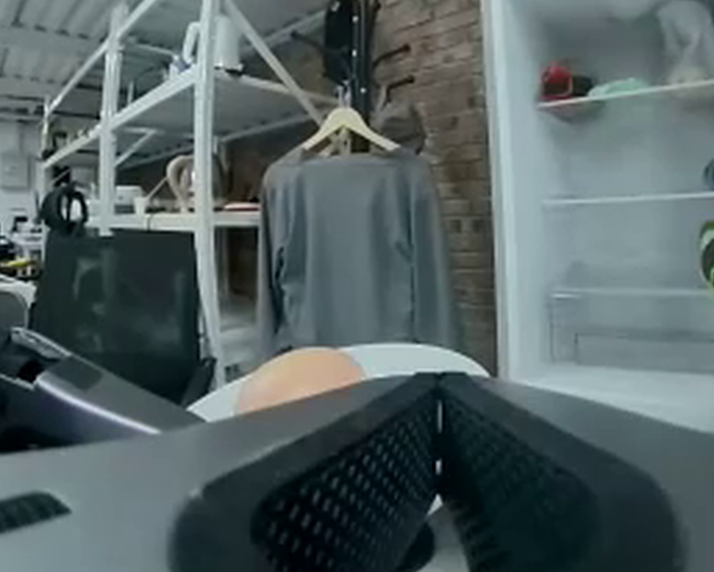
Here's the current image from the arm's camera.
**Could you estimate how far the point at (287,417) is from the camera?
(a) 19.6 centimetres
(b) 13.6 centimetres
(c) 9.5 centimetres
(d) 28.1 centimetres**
(c)

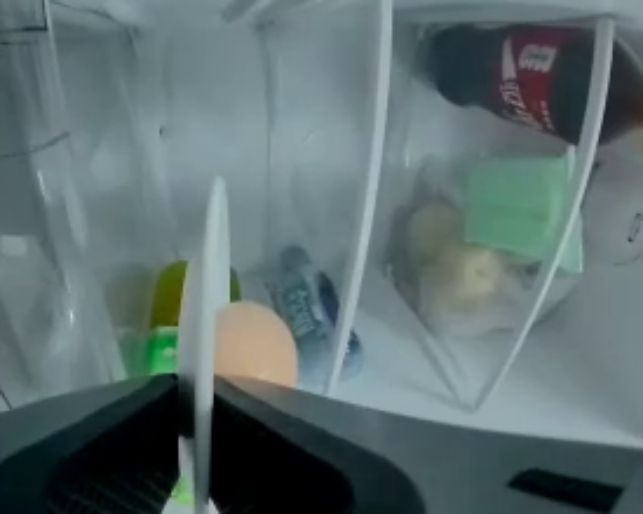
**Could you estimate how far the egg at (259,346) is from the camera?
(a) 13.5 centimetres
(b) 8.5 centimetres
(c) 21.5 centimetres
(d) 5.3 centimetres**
(a)

